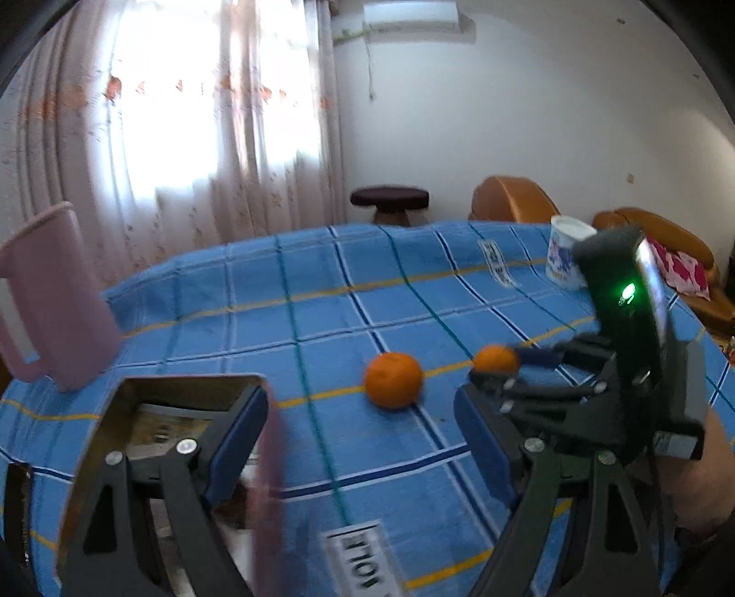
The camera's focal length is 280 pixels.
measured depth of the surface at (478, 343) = 27 centimeters.
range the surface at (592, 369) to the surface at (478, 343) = 13 centimeters.
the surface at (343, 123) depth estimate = 208 centimeters.
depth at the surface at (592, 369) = 14 centimeters.
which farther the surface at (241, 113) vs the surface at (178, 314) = The surface at (241, 113).
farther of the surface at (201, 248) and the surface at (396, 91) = The surface at (396, 91).
